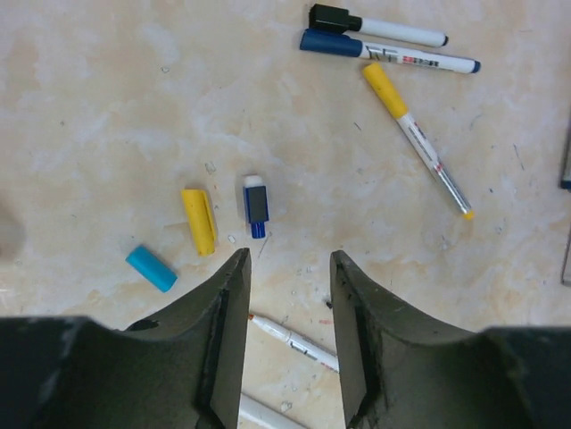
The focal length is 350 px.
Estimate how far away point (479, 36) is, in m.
0.266
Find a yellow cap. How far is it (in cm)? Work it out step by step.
Location: (194, 198)
Edge pixels: (192, 190), (209, 254)
Size in pixels = sqrt((209 - 192)^2 + (254 - 190)^2) = 66 px
Physical size ≈ 4.0 cm
Depth = focal length * physical size / size in pixels = 350 * 4.0 / 66 = 21.2 cm
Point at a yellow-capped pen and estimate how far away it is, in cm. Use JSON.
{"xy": [373, 71], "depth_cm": 23.2}
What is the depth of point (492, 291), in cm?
29.7
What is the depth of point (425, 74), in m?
0.255
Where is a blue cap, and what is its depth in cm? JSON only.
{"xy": [316, 40], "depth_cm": 21.8}
